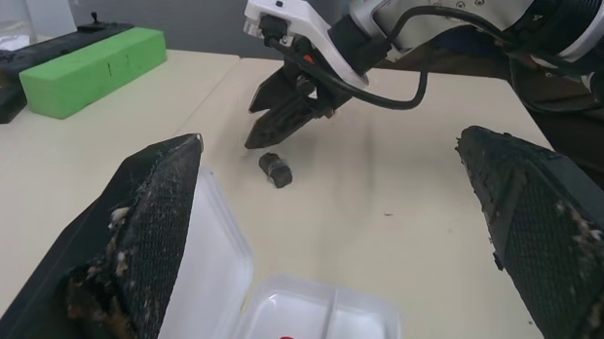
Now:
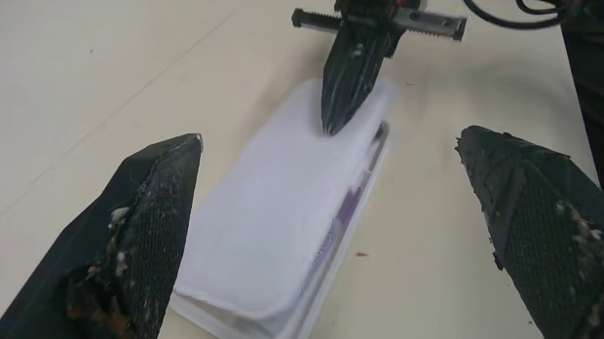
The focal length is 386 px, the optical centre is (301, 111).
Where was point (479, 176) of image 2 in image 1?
on the gripper
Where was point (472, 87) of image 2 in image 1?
[467, 205]
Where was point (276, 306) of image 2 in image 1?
out of view
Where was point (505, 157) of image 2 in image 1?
on the gripper
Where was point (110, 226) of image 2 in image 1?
on the gripper
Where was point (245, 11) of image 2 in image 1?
hidden
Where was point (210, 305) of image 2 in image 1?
out of view
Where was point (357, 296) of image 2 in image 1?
out of view
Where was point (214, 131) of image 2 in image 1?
out of view
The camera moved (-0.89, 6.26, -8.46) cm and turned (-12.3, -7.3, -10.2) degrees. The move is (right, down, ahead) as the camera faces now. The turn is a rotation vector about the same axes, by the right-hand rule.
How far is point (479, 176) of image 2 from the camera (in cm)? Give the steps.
Same point in image 1: it moves with the camera, so can't triangulate
Estimated depth ≈ 9.2 cm
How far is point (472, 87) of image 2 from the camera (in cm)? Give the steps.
Same point in image 1: (467, 205)
Lens distortion: small
Without the rotation = (467, 205) rotated by (12.3, 7.3, 10.2) degrees = (508, 157)
Parallax in y = 157 − 87 = 70 px
Pixels from centre = 157 − 111 = 46 px
Depth = (focal length × move down − pixels from centre × move ahead) / parallax = (386 × 6.26 − 46 × (-8.46)) / 70 = (2416.36 − (-389.16)) / 70 = 2805.52 / 70 = 40.1 cm
